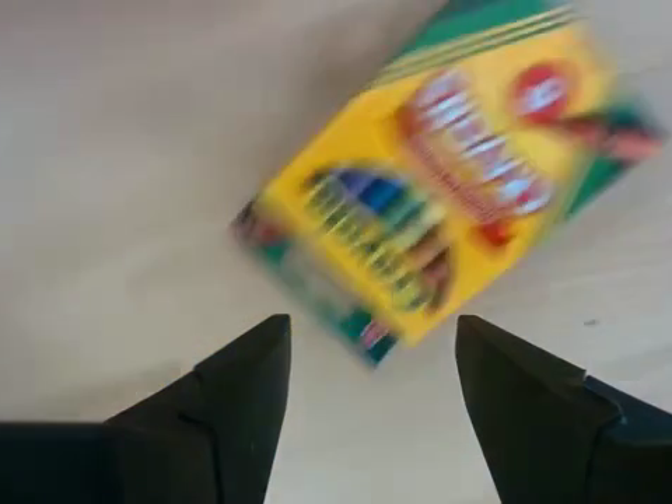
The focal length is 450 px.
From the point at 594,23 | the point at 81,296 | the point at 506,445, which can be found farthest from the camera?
the point at 81,296

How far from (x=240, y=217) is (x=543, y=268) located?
10.7 centimetres

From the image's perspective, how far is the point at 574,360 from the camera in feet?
0.56

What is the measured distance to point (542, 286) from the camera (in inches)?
6.33

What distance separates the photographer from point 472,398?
0.313 ft

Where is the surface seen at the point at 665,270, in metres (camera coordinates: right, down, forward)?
(0.116, 0.007, 0.159)

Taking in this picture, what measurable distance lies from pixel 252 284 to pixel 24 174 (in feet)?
0.28

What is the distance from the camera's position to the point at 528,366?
7.8 cm

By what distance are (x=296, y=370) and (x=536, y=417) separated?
0.11 meters

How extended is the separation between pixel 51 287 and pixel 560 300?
183mm

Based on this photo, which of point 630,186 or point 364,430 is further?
point 364,430

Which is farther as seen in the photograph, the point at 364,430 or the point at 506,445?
the point at 364,430

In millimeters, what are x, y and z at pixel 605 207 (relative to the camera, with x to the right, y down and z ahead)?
(90, -15, 152)

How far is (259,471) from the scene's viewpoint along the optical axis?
0.08 metres

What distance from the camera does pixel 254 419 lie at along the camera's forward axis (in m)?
0.07

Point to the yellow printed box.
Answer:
(440, 182)

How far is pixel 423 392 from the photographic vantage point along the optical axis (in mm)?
174

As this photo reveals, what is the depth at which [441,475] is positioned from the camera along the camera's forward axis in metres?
0.18
